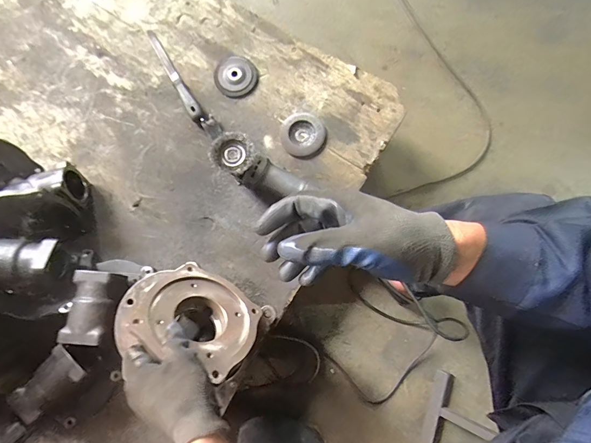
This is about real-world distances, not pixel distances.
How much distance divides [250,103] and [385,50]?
1.467 ft

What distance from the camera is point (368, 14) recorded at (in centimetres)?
96.2

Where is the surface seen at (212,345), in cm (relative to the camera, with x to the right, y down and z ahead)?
(-10.9, 16.3, 44.1)

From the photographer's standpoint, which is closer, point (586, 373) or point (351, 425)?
point (586, 373)

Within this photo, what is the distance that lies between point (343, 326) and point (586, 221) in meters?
0.577

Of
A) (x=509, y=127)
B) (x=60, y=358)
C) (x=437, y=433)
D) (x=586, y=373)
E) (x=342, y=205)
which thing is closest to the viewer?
(x=342, y=205)

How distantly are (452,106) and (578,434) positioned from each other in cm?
82.4

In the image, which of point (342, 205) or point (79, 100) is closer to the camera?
point (342, 205)

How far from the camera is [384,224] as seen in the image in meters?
0.267

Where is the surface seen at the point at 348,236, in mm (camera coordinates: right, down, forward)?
(41, 12, 266)

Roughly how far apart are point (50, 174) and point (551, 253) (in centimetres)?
78.3

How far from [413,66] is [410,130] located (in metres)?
0.178

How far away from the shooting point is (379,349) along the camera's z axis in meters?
0.798

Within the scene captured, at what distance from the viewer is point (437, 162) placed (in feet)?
2.968

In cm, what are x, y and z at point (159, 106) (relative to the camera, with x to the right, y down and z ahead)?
(-30.6, -25.9, 76.3)

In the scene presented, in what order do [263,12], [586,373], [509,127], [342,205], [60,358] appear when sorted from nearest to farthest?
1. [342,205]
2. [586,373]
3. [60,358]
4. [509,127]
5. [263,12]

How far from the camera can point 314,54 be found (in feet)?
2.564

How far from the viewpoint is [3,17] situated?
81.6cm

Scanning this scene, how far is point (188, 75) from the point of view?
780 millimetres

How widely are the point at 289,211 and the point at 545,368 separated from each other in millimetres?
370

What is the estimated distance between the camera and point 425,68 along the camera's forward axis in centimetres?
94.3

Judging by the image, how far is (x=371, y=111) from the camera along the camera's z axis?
0.738 m

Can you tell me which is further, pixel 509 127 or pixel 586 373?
pixel 509 127
